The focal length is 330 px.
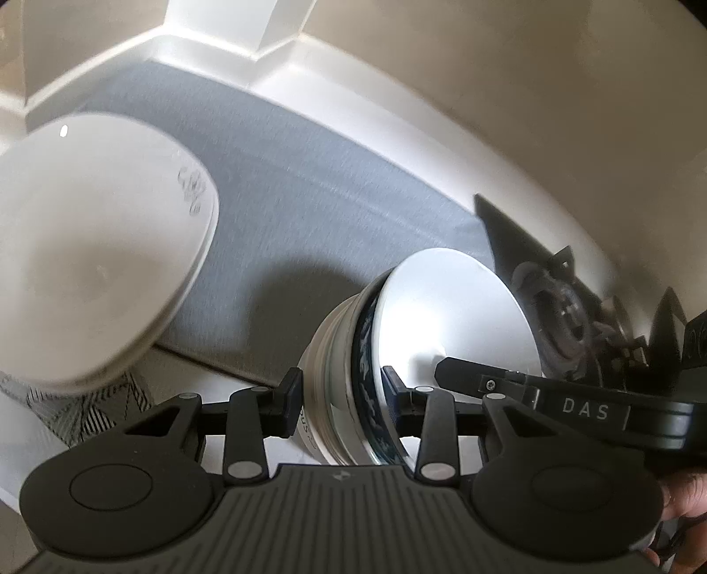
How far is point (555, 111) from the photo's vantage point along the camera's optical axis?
1.292ft

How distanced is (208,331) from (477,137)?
19.75 inches

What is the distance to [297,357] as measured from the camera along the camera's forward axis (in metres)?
0.233

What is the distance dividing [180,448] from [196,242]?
6.09 inches

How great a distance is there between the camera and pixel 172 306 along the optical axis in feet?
0.567

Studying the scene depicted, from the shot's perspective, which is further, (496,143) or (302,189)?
(496,143)

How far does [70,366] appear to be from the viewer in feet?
0.410

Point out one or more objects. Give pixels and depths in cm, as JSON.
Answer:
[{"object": "grey flower motif", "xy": [194, 187], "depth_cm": 21.0}]

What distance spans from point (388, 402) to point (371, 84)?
0.496 meters

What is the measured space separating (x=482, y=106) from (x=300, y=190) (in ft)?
1.175

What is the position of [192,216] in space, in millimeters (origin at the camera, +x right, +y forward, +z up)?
(-102, 201, 52)

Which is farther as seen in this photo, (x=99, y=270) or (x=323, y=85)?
(x=323, y=85)

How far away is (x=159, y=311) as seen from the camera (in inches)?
6.33

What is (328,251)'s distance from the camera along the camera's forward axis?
28.9cm

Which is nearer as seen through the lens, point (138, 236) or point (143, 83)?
point (138, 236)

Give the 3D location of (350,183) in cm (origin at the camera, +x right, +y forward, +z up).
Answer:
(0.8, 34.1, 11.8)

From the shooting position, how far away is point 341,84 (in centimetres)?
44.9

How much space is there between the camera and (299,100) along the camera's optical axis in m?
0.391
